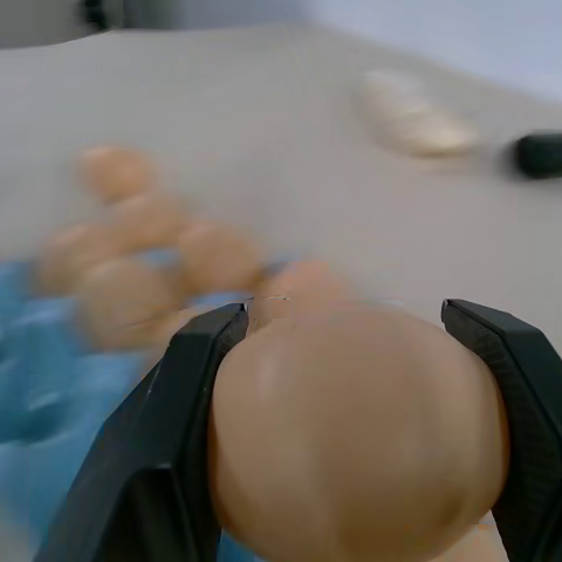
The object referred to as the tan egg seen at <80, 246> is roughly 4.1 cm long.
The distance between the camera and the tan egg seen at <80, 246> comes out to 20.7 cm.
